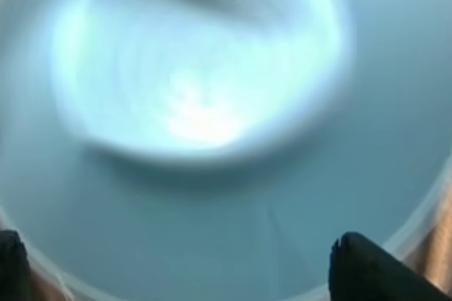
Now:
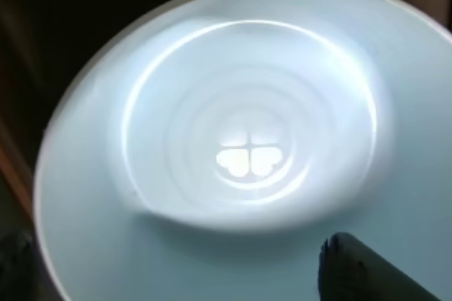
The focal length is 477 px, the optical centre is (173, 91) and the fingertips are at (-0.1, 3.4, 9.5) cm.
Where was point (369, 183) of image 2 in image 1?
[331, 101]
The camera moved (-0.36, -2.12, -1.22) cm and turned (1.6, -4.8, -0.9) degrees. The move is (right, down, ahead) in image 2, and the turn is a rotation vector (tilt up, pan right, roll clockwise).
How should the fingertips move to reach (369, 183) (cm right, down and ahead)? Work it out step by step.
Match in image 1: (331, 101)
Lens distortion: small
With the camera's turn undone = (331, 101) rotated by (-1.6, 4.8, 0.9) degrees = (377, 118)
Shift in y = 118 - 183 = -65 px
Pixels from centre = 118 - 91 = 27 px
Depth = (focal length · move down - pixels from centre · move ahead) / shift = (477 · (-2.12) - 27 · (-1.22)) / (-65) = (-1011.24 - (-32.94)) / (-65) = -978.3 / (-65) = 15.1 cm
Right of the camera = (x - centre x) · depth / focal length = (369 - 173) · 15.1 / 477 = 6.2 cm
Down from the camera = (y - centre y) · depth / focal length = (183 - 91) · 15.1 / 477 = 2.9 cm
From the fingertips = (right, down, depth) - fingertips = (6.2, 2.9, 15.1) - (-0.1, 3.4, 9.5) = (6.3, -0.5, 5.6) cm
Between the fingers? no
